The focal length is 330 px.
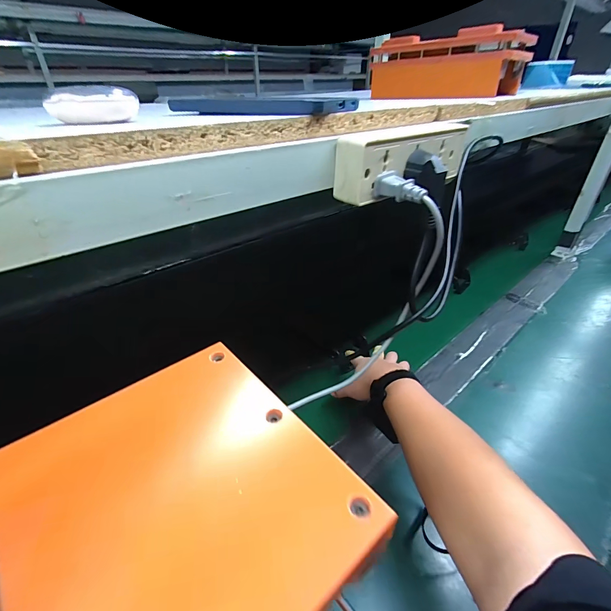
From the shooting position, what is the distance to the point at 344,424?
1.876ft

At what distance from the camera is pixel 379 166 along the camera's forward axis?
278 mm

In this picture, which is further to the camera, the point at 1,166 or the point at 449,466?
the point at 449,466

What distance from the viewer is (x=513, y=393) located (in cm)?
62.0

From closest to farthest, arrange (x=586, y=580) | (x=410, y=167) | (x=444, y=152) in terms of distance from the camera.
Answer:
1. (x=586, y=580)
2. (x=410, y=167)
3. (x=444, y=152)

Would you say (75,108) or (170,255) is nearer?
(75,108)

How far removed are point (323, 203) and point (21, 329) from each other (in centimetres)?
108.1

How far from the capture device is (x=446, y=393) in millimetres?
614

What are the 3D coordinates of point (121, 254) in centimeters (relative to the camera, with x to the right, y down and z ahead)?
(-58.7, -16.4, 106.9)

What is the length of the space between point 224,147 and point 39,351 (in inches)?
41.68

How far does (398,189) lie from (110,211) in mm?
208

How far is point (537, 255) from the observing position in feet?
3.70

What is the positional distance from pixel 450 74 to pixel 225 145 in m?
0.55

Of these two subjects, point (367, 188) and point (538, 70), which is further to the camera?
point (538, 70)

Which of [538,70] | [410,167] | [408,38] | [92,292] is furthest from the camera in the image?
[538,70]

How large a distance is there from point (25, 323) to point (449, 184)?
1.10 metres

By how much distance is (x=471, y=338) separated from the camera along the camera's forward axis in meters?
0.75

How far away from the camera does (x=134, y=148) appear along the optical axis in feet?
0.61

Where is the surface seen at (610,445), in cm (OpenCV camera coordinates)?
(48.2, 22.1, 52.9)

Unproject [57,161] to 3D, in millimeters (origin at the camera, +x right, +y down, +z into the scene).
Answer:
(-124, -72, 167)

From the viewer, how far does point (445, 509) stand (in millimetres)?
305

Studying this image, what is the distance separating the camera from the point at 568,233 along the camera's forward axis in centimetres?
108.8

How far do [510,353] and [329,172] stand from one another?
64.1 centimetres
